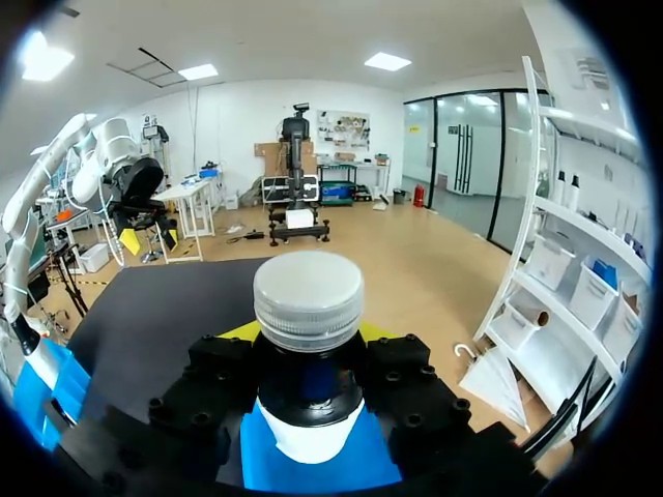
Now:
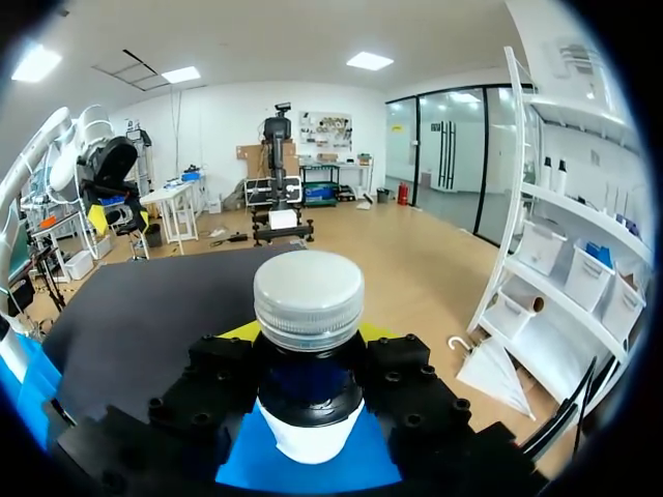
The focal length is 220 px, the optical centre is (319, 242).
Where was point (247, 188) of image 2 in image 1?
[264, 186]
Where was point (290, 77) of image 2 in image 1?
[308, 75]
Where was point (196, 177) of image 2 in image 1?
[213, 174]
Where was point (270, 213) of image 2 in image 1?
[287, 212]
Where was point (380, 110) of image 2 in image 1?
[398, 110]
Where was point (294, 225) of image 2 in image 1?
[310, 224]
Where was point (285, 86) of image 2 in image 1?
[302, 84]
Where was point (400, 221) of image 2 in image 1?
[415, 223]
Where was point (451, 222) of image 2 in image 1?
[465, 226]
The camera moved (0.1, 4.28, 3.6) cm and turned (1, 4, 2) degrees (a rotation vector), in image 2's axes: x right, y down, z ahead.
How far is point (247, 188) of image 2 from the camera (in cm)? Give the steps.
Match in image 1: (264, 186)
Lens distortion: small
Corrected for the turn = (264, 186) rotated by (-1, -4, -2) degrees = (246, 191)
Shift in y = 191 − 188 = 3 px, too small to triangulate
Depth ≈ 343.0 cm
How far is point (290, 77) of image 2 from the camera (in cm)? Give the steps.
Match in image 1: (308, 75)
Lens distortion: too large to triangulate
Depth ≈ 330.3 cm
